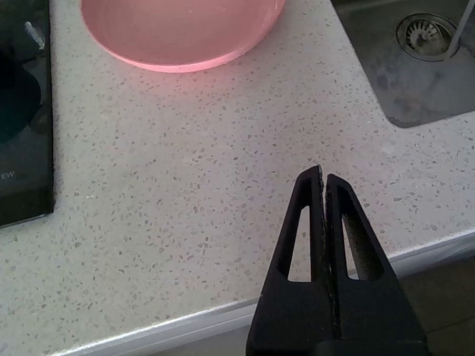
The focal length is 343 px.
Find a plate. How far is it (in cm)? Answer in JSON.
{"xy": [181, 29], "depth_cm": 34.1}
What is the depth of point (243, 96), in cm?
31.2
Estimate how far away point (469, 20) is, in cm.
63.4
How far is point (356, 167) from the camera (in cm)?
28.5
